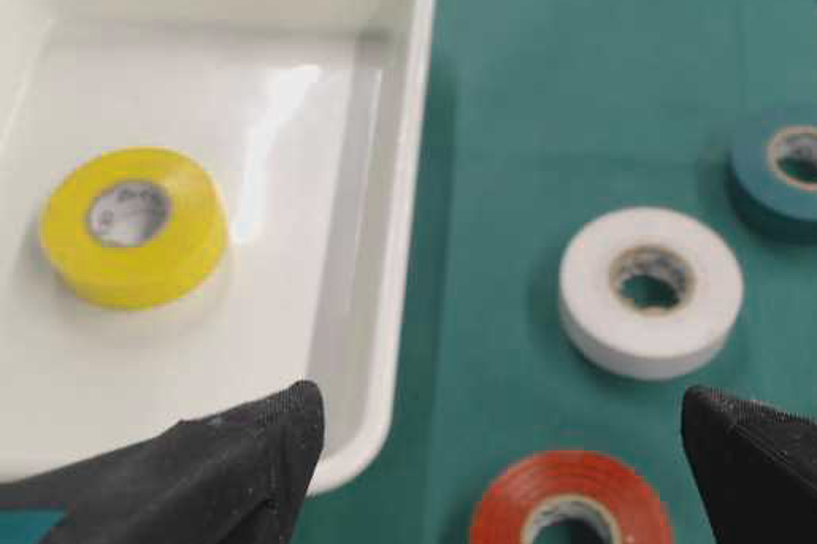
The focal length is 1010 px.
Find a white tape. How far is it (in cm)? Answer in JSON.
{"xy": [663, 335], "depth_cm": 40.8}
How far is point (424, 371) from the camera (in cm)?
42.0
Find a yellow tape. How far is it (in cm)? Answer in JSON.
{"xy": [135, 232], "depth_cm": 43.8}
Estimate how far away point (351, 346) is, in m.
0.421
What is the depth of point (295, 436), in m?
0.149
